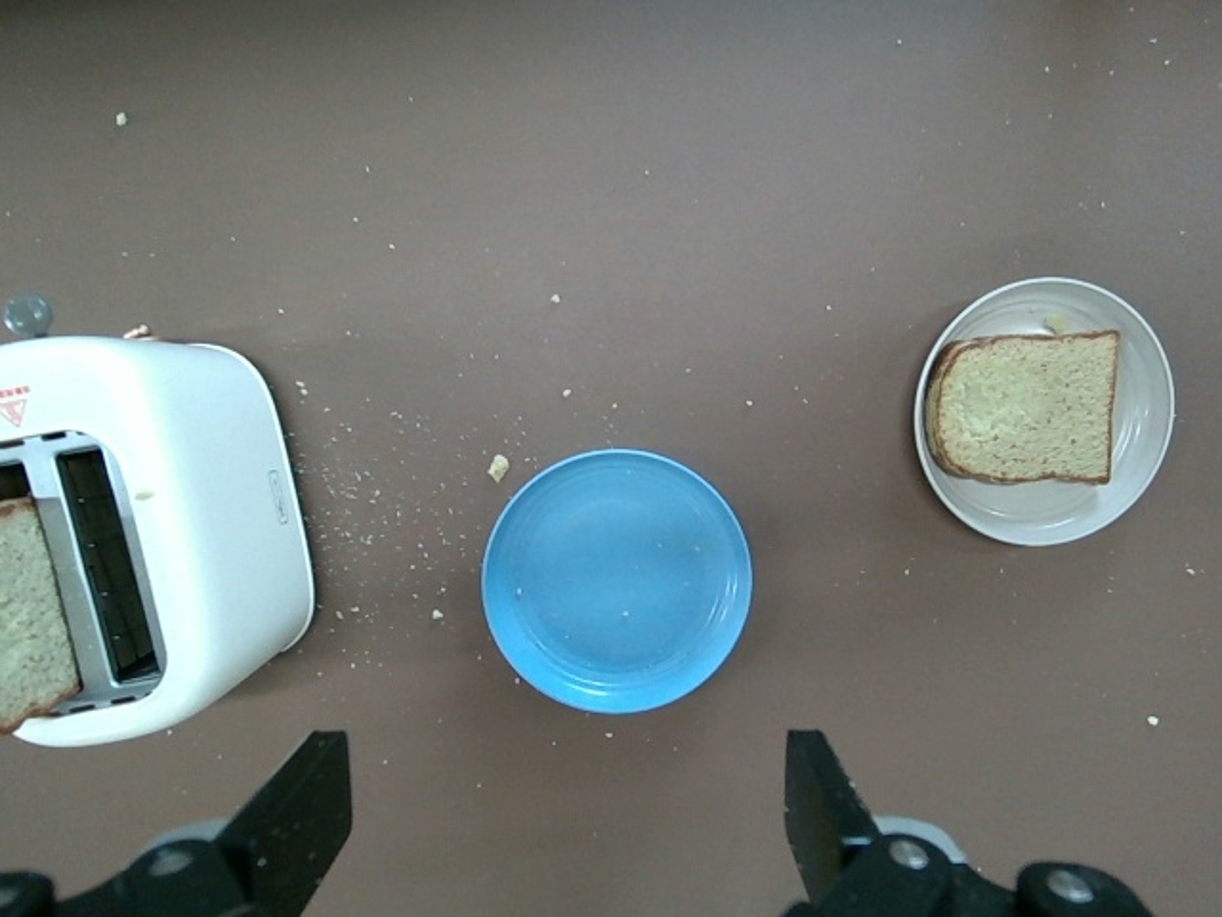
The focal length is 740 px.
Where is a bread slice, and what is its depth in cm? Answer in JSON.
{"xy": [1016, 402], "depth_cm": 54.2}
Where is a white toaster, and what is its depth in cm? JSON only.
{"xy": [146, 453], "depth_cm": 38.5}
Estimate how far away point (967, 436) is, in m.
0.542
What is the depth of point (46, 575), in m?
0.388
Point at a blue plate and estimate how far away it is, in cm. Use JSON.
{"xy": [617, 562], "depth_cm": 55.9}
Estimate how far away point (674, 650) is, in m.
0.565
